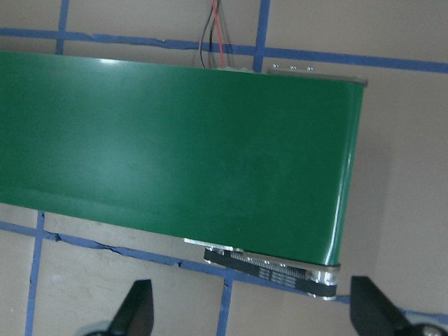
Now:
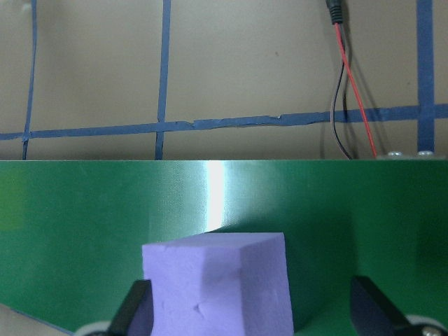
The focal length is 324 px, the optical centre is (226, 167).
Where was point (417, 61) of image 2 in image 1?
[259, 16]
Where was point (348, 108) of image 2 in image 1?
[213, 42]
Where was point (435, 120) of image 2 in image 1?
[263, 57]
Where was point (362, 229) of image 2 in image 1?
[202, 112]
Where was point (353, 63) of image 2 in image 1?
[220, 8]
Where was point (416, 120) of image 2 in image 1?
[252, 56]
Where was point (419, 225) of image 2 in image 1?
[233, 111]
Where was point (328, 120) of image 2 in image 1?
[198, 48]
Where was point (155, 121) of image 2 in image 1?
[56, 29]
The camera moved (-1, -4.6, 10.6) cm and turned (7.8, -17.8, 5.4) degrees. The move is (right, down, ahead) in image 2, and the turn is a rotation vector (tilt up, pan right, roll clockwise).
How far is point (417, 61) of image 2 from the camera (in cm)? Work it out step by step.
Same point in image 1: (259, 16)
Lens distortion: small
With the camera's turn undone = (259, 16) rotated by (-7.8, 17.8, -5.4) degrees = (349, 51)
Parallax in x = 349 − 417 = -68 px
Pixels from centre = 349 − 226 = 123 px
Depth = (focal length × move right − pixels from centre × move ahead) / parallax = (324 × (-1) − 123 × 10.6) / (-68) = (-324 − 1303.8) / (-68) = -1627.8 / (-68) = 23.9 cm
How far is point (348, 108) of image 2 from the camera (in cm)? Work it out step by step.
Same point in image 1: (213, 42)
Lens distortion: small
With the camera's turn undone = (213, 42) rotated by (-7.8, 17.8, -5.4) degrees = (304, 85)
Parallax in x = 304 − 348 = -44 px
Pixels from centre = 304 − 226 = 78 px
Depth = (focal length × move right − pixels from centre × move ahead) / parallax = (324 × (-1) − 78 × 10.6) / (-44) = (-324 − 826.8) / (-44) = -1150.8 / (-44) = 26.2 cm
